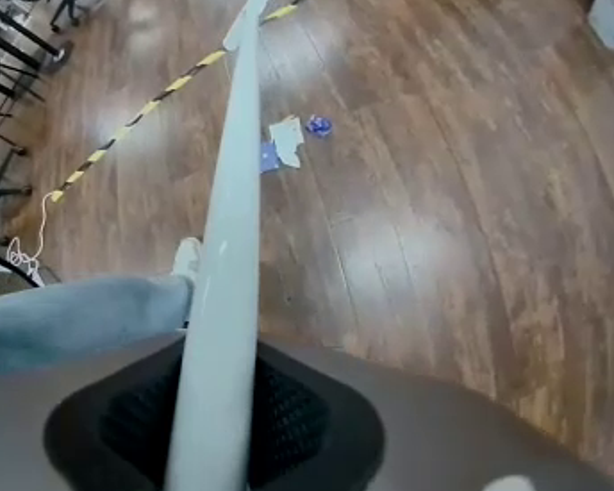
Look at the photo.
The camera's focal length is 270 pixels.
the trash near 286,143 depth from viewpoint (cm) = 81.3
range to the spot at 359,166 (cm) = 77.9
